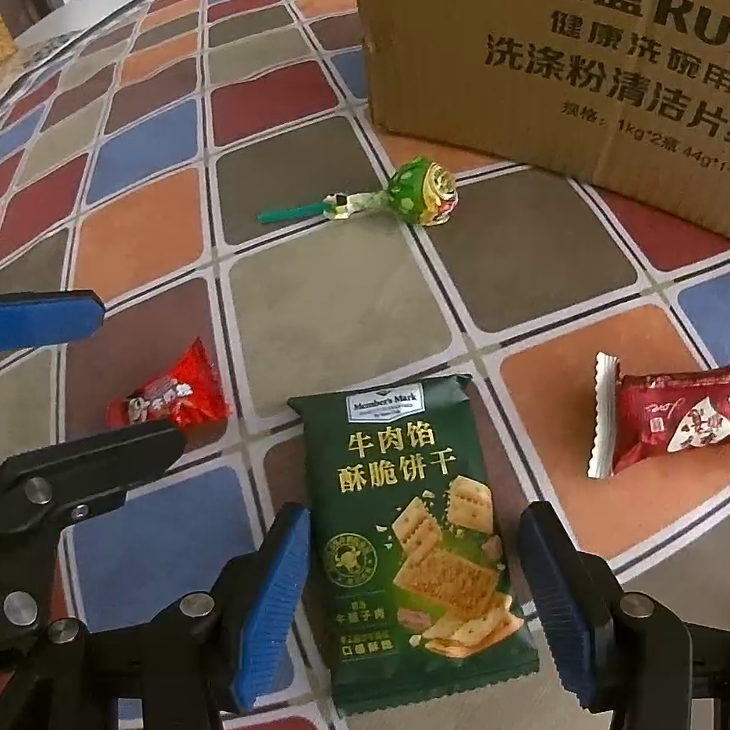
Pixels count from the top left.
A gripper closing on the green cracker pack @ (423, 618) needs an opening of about 4.3 cm.
